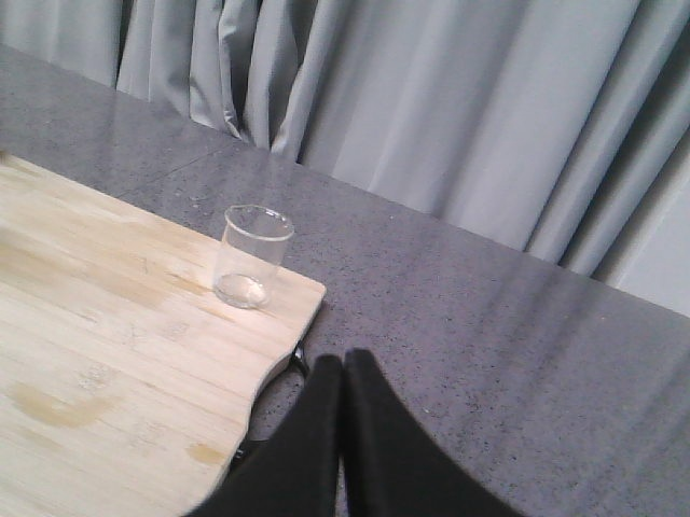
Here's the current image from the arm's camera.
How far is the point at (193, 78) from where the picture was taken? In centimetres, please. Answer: That's 75.2 cm.
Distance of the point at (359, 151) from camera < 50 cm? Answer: Nope
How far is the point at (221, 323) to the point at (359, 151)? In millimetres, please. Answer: About 456 mm, straight-line.
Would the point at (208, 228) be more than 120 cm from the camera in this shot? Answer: Nope
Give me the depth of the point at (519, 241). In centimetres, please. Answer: The depth is 73.2 cm.
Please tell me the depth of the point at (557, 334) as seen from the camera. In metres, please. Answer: The camera is 0.548 m from the point at (557, 334).
